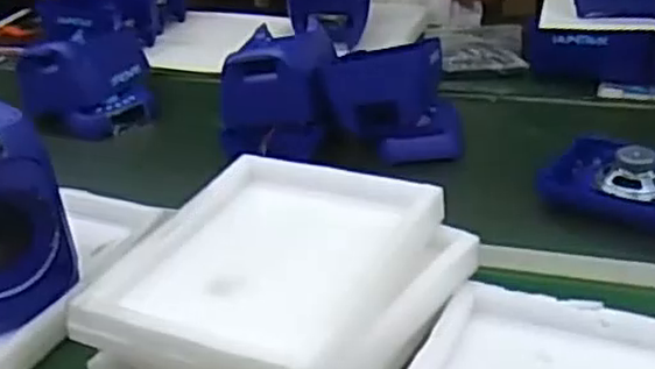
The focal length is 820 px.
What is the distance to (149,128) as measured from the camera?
1.562m

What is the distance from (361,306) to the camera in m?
0.854

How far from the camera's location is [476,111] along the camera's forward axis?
1.473 m

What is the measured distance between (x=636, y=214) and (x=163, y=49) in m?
1.177

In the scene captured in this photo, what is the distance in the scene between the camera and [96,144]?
1.491 meters

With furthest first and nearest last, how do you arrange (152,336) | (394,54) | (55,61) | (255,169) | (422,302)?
1. (55,61)
2. (394,54)
3. (255,169)
4. (422,302)
5. (152,336)

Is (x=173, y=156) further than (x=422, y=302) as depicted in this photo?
Yes

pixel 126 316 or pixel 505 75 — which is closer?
pixel 126 316

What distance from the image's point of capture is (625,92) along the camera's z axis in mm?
1539

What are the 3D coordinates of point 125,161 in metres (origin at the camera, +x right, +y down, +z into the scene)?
(-0.374, -0.043, 1.512)

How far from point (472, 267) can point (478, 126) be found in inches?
20.85

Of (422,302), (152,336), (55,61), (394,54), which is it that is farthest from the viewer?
(55,61)

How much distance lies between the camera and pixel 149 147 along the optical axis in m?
1.539

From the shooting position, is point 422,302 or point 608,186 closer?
point 422,302

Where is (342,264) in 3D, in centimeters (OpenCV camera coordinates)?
(1.6, 8.8, 89.7)

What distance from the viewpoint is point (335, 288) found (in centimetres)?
86.5

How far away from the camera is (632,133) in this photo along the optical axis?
147.7cm

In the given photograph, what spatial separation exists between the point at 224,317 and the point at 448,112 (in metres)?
0.747

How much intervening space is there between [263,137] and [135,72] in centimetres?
43.0

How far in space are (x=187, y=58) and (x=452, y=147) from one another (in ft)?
2.367

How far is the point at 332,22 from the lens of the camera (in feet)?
5.815

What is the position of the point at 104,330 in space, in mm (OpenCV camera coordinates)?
(-223, 145, 820)

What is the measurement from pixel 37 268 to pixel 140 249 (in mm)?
155
